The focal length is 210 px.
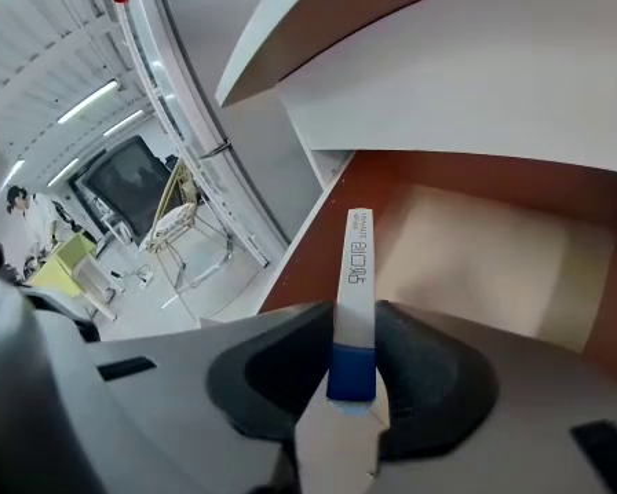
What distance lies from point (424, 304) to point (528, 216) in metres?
0.146

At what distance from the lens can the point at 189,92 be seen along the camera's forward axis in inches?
14.16

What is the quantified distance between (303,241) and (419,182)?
174 mm

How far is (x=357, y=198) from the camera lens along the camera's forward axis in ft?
0.840

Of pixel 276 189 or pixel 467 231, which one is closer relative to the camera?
pixel 467 231

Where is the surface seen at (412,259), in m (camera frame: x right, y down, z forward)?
(0.118, 0.018, 0.222)

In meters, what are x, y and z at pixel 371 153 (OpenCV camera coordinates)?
(0.078, -0.120, 0.241)

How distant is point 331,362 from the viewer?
103 mm

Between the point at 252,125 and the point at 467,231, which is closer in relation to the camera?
the point at 467,231

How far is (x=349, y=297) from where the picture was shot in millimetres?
115

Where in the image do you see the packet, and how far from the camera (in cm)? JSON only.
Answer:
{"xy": [358, 263], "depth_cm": 12.2}

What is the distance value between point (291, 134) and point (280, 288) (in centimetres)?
43.6

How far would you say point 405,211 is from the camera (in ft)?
0.829

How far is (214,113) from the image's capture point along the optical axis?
0.406 m

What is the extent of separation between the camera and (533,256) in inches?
5.03

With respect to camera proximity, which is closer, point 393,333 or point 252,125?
point 393,333

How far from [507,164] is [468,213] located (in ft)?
0.257

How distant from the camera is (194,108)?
0.381m
